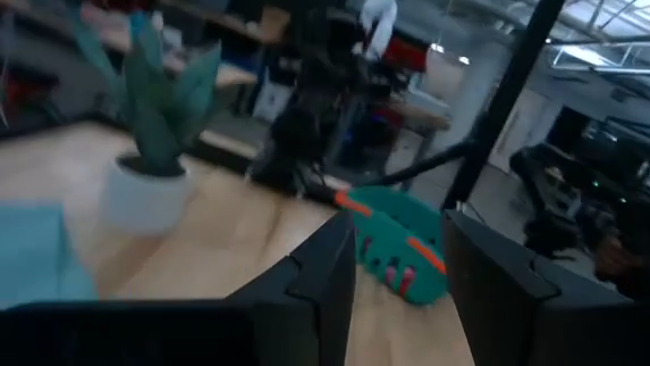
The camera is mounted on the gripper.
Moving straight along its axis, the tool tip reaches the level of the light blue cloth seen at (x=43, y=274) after 0.173 m.
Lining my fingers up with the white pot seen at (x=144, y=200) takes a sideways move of 0.274 m left.
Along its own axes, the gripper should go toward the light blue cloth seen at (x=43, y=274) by 0.297 m left and 0.146 m down.
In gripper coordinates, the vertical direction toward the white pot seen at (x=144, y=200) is down.
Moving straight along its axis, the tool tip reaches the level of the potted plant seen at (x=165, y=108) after 0.304 m.
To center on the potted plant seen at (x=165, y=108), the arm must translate left.
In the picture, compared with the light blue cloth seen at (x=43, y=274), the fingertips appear higher.
